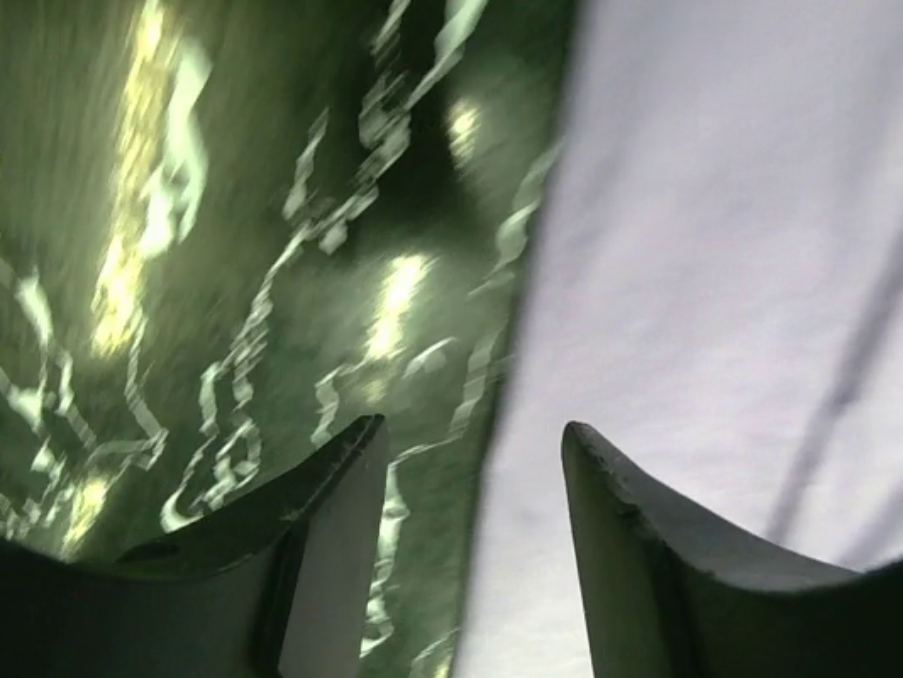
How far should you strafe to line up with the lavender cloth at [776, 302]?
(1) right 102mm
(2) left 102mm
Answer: (1)
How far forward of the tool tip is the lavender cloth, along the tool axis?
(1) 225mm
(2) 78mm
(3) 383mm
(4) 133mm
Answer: (2)
